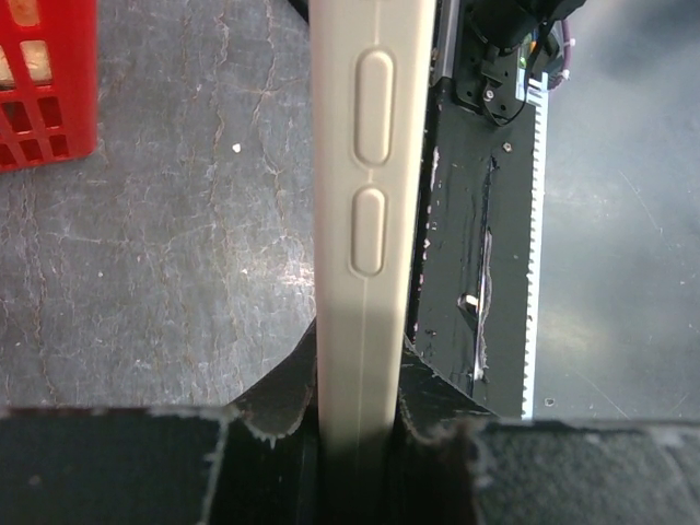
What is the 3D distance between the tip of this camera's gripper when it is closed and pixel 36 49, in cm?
17.5

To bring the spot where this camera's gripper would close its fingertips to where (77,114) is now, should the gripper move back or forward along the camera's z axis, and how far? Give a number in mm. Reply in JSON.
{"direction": "forward", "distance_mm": 110}

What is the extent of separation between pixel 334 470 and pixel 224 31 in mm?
399

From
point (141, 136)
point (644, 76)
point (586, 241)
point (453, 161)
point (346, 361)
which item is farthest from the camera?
point (644, 76)

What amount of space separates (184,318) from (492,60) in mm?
380

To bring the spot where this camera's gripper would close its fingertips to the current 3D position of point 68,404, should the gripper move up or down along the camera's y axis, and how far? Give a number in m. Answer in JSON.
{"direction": "down", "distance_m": 0.071}

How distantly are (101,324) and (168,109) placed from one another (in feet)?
0.545

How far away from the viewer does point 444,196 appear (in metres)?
0.436

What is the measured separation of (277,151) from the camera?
387mm

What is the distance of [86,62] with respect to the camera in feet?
0.714

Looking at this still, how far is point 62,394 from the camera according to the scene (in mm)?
304

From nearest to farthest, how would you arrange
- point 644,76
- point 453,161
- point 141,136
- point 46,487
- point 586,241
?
1. point 46,487
2. point 141,136
3. point 453,161
4. point 586,241
5. point 644,76

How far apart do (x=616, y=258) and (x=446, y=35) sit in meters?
0.293

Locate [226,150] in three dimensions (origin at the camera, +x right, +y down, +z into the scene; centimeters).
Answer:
(-9.6, -8.8, 37.2)

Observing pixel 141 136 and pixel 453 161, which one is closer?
pixel 141 136

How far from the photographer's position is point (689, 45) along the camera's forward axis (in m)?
0.623

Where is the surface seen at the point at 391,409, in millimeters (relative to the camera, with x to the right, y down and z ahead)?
(7, 24, 78)

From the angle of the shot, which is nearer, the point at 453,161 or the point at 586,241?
the point at 453,161

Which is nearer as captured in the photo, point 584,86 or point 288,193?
point 288,193

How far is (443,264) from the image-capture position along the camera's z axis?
0.421m

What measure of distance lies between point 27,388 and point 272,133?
248 mm

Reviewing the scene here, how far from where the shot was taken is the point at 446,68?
0.461 metres

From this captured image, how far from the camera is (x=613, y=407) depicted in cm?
45.6

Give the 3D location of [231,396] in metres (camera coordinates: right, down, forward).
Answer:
(-0.084, 0.096, 0.338)

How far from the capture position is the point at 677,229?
0.540 meters

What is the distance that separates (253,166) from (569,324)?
0.332 meters

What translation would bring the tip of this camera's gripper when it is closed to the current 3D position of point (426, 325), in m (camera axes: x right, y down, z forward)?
(0.063, 0.035, 0.254)
